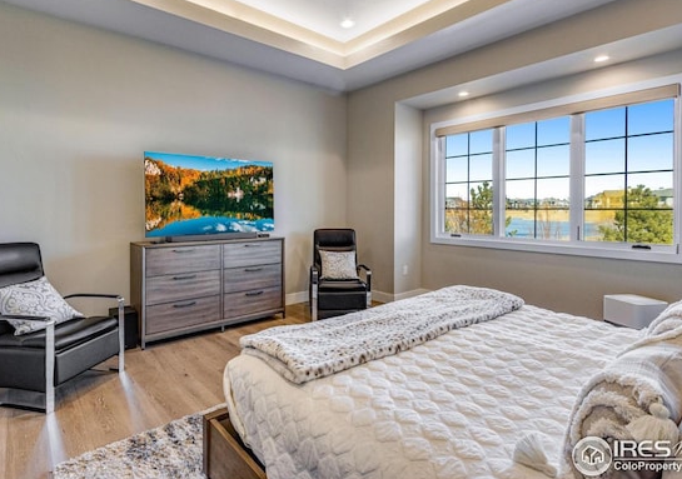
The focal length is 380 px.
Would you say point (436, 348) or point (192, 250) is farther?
point (192, 250)

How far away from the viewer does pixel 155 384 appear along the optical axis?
8.71ft

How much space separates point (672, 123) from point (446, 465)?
3.85 meters

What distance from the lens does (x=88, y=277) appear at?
3.38 meters

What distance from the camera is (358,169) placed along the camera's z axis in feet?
17.5

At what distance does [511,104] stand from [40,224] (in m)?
4.85

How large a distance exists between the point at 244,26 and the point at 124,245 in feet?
7.95

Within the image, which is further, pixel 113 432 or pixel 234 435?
pixel 113 432

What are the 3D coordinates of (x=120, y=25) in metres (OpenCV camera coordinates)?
(-2.01, -1.95, 3.30)

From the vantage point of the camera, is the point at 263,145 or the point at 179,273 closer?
the point at 179,273

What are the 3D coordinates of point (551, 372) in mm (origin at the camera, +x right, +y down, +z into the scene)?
(807, 510, 1495)

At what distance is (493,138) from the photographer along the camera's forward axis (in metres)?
4.55

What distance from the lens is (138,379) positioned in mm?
2717

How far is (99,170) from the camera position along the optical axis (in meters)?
3.40

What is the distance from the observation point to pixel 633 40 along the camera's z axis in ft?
10.1

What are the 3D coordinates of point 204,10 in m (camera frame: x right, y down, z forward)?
(-1.23, -2.06, 3.29)

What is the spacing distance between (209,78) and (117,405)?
3.32 metres

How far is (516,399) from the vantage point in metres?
1.30

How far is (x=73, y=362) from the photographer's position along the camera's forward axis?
7.67ft

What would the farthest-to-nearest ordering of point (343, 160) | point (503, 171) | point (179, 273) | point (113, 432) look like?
point (343, 160), point (503, 171), point (179, 273), point (113, 432)

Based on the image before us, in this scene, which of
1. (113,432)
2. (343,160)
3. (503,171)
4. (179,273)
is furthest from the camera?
(343,160)

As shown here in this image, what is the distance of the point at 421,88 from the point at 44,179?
13.0 ft

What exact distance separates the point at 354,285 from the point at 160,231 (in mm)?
2042
